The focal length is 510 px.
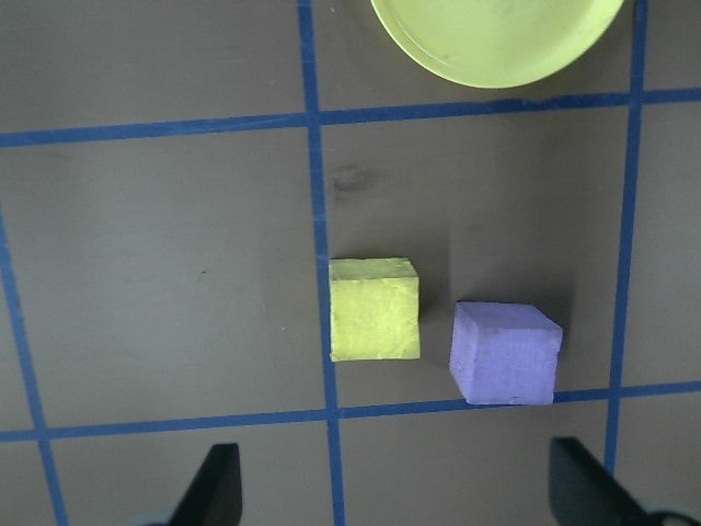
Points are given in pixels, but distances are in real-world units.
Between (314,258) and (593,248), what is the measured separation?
217 mm

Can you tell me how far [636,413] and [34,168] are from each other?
520 millimetres

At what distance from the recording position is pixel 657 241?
394mm

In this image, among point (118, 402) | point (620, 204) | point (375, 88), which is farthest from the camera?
point (118, 402)

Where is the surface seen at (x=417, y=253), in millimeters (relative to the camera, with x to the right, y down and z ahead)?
(49, -7, 392)

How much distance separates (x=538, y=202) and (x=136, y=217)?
0.30 m

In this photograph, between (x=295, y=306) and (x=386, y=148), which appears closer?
(x=386, y=148)

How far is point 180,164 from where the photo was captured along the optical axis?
14.63 inches

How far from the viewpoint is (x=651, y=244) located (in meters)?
0.40

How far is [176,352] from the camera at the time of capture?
16.04 inches

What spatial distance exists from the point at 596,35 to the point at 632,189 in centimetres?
11.7

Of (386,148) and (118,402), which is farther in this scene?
(118,402)

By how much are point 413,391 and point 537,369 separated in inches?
4.33

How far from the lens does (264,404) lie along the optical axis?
0.42 m

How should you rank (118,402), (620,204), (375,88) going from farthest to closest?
(118,402) > (620,204) > (375,88)

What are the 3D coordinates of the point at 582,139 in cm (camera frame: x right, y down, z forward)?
(16.8, -9.1, 37.4)

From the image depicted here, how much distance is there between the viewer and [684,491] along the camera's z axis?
0.45 meters

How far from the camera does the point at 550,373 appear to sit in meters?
0.35

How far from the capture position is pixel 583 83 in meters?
0.36

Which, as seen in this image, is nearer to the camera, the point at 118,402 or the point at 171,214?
the point at 171,214

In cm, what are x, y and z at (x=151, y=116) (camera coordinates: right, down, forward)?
(-14.6, -10.5, 36.3)

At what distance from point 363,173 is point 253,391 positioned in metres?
0.20

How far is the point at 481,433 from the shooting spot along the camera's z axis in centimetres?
43.2
